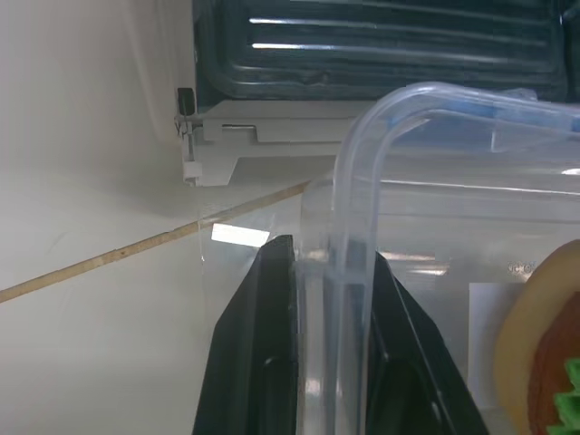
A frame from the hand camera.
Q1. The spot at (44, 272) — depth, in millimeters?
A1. 160

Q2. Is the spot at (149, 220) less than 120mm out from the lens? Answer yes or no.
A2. No

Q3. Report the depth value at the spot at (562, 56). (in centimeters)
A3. 18.9

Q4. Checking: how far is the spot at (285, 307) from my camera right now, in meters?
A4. 0.066

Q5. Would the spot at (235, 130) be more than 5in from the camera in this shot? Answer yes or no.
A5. Yes

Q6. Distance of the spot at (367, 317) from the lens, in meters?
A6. 0.069

